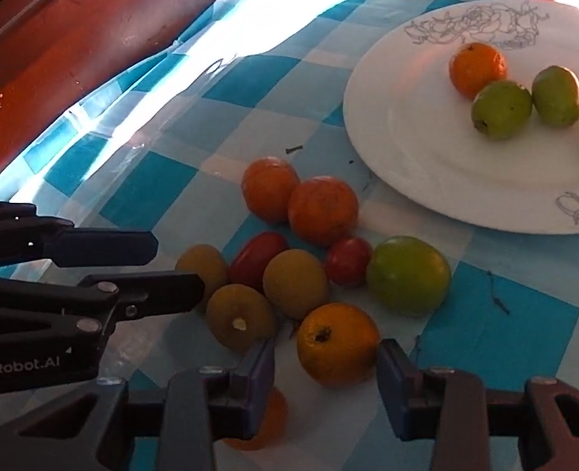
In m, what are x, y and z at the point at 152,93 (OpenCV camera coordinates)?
(-0.119, -0.121, 0.377)

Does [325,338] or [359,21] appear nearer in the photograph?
[325,338]

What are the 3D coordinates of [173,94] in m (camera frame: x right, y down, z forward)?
(-0.095, -0.114, 0.359)

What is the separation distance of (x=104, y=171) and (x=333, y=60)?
7.28 inches

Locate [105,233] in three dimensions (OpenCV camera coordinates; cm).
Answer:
(-8.7, -0.1, 20.8)

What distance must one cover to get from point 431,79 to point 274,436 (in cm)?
21.0

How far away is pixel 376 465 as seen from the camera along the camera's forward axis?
15.4 cm

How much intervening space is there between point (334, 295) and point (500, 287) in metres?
0.070

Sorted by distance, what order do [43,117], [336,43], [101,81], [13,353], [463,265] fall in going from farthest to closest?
[101,81]
[43,117]
[336,43]
[463,265]
[13,353]

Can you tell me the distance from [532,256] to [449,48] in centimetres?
15.7

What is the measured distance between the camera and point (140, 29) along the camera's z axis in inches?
15.97

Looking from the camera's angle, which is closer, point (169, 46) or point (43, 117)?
point (43, 117)

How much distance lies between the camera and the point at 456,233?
0.195 meters

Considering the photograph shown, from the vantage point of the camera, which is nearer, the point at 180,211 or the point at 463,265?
the point at 463,265

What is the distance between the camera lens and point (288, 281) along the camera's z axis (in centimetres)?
18.9

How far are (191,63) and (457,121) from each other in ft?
0.829

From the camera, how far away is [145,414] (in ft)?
0.284

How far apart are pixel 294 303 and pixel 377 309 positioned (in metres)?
0.034

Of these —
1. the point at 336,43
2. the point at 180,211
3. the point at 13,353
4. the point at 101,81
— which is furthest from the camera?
the point at 101,81

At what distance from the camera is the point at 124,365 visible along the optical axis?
22.0 cm

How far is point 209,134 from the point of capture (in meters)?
0.303

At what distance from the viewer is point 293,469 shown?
0.534 feet

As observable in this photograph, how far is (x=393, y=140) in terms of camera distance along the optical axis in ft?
0.740
